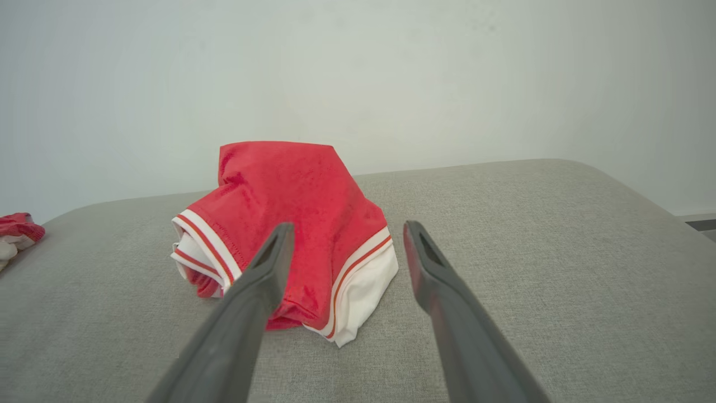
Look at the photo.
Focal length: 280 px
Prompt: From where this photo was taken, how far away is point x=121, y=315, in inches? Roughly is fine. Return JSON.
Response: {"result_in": 10}

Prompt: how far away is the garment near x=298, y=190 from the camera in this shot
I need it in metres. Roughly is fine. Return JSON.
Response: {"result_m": 0.25}

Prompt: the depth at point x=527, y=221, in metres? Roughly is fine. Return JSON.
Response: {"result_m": 0.31}

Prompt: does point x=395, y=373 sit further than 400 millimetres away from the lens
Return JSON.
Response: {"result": false}

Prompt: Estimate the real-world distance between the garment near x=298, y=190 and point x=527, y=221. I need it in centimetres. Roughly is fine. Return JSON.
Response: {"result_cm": 26}

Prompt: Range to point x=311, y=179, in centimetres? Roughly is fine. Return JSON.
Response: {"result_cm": 26}

